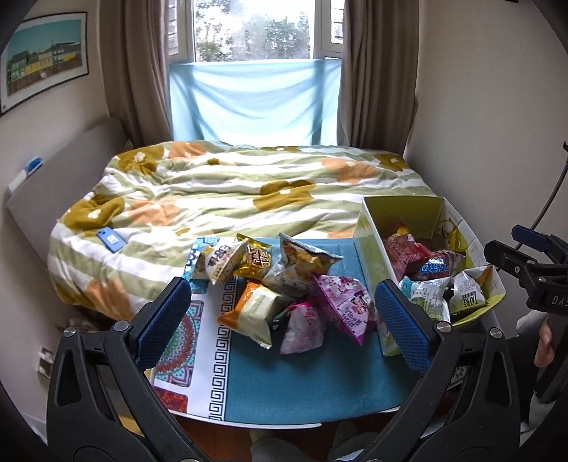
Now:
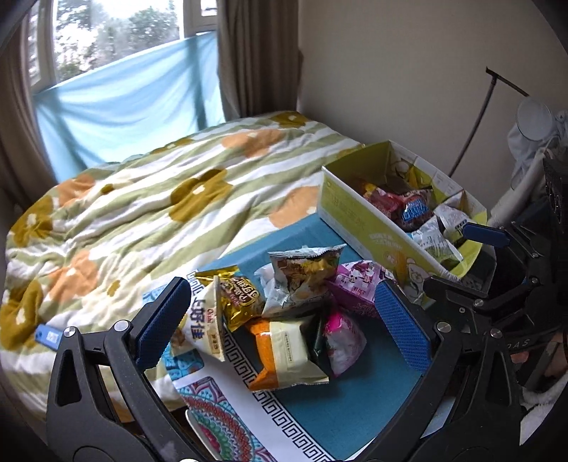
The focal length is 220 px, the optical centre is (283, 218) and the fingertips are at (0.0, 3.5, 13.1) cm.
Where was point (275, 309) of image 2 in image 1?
[271, 278]
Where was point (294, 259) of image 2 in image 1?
[295, 244]
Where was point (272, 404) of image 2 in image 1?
[224, 342]
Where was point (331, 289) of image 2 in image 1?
[314, 284]
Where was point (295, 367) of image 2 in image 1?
[253, 318]
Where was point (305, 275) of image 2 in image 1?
[296, 259]
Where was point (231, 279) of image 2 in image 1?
[258, 249]
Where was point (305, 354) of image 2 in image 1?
[265, 314]
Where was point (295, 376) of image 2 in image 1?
[250, 327]
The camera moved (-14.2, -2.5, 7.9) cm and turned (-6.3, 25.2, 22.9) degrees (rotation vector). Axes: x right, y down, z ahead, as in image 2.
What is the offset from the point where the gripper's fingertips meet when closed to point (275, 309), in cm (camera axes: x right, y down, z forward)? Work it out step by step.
Match in image 1: (271, 278)
Lens distortion: small
With the camera's turn undone = (271, 278) rotated by (6.3, -25.2, -22.9) degrees = (192, 278)
Parallax in x = 192 − 275 = -83 px
Pixels from centre = 192 − 283 = -91 px
Depth = (focal length × move right − pixels from centre × move ahead) ÷ parallax = (220 × (-14.2) − (-91) × 7.9) ÷ (-83) = (-3124 − (-718.9)) ÷ (-83) = -2405.1 ÷ (-83) = 29.0 cm
Right of the camera ≈ -1.1 cm
Down from the camera ≈ 12.7 cm
Offset = (right, down, depth) − fingertips = (-1.1, 12.7, 29.0) − (0.0, 3.5, 13.1) = (-1.1, 9.2, 15.9) cm
Between the fingers? no
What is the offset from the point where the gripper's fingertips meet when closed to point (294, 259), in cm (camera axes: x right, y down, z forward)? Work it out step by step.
Match in image 1: (295, 244)
Lens distortion: small
With the camera's turn undone = (295, 244) rotated by (6.3, -25.2, -22.9) degrees = (202, 234)
Parallax in x = 202 − 294 = -92 px
Pixels from centre = 202 − 283 = -81 px
Depth = (focal length × move right − pixels from centre × move ahead) ÷ parallax = (220 × (-14.2) − (-81) × 7.9) ÷ (-92) = (-3124 − (-639.9)) ÷ (-92) = -2484.1 ÷ (-92) = 27.0 cm
Right of the camera = (x − centre x) × depth ÷ focal length = (294 − 283) × 27.0 ÷ 220 = 1.4 cm
Down from the camera = (y − centre y) × depth ÷ focal length = (259 − 218) × 27.0 ÷ 220 = 5.0 cm
Offset = (right, down, depth) − fingertips = (1.4, 5.0, 27.0) − (0.0, 3.5, 13.1) = (1.4, 1.5, 13.9) cm
Between the fingers? no
